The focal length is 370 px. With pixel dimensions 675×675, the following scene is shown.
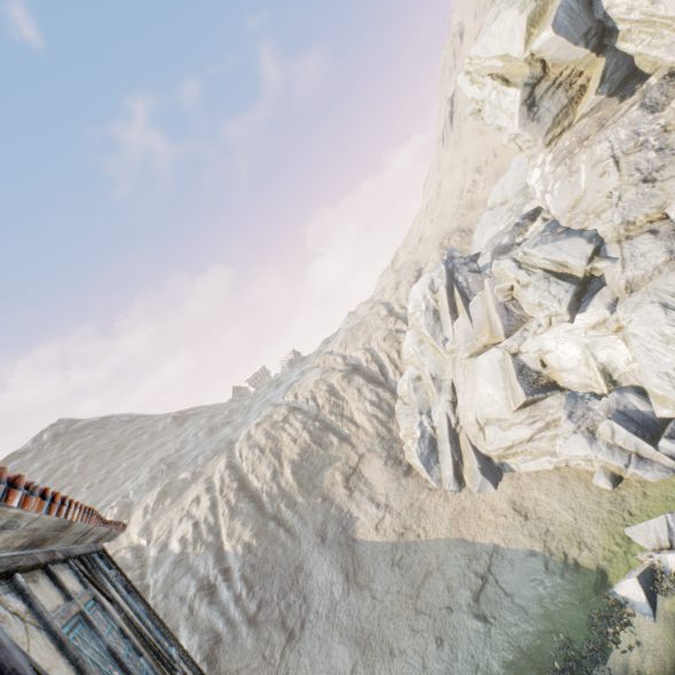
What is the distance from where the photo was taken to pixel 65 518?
2.35m

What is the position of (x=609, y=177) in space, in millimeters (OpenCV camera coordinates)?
(13950, -8194, 19063)

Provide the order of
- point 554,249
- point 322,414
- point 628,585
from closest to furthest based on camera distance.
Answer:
point 628,585
point 554,249
point 322,414

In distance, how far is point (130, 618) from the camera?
13.5ft

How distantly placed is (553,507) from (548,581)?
3.38m

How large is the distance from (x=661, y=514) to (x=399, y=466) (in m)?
15.1

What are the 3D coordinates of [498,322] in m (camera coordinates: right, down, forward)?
(10.04, -0.96, 23.09)

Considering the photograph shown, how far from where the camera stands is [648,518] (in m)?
13.6

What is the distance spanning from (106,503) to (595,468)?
60.0m

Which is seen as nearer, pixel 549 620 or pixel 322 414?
pixel 549 620

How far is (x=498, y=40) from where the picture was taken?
22441 millimetres

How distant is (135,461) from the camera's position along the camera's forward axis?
6760 centimetres

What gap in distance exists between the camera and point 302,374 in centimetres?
5658

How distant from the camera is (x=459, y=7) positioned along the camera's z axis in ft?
253

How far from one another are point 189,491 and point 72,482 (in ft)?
149

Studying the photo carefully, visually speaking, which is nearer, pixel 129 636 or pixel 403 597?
pixel 129 636

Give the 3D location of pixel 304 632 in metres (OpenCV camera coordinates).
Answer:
(-1.79, 16.08, 19.98)

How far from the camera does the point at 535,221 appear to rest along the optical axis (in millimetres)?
23414

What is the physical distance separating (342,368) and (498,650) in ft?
103

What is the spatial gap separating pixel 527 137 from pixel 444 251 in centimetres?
2129

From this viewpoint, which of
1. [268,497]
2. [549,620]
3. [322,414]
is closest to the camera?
[549,620]

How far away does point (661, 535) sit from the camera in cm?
1278

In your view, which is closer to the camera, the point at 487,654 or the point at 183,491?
the point at 487,654
